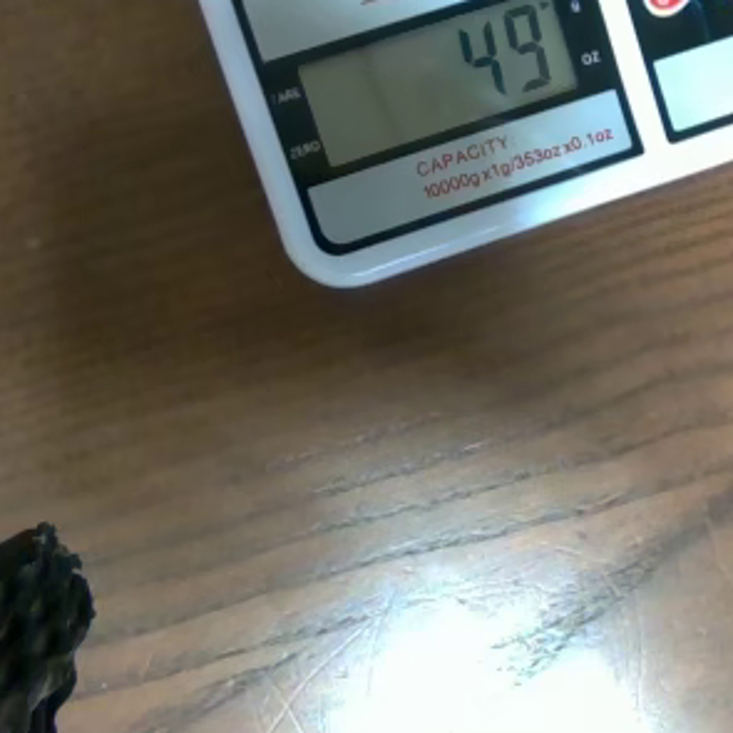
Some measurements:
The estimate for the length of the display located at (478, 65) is 5.0 centimeters.
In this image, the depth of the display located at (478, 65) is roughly 15.4 centimeters.
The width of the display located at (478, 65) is 1.9 centimeters.
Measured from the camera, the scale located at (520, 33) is 15.4 centimeters away.
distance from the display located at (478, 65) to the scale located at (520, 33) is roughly 1.0 centimeters
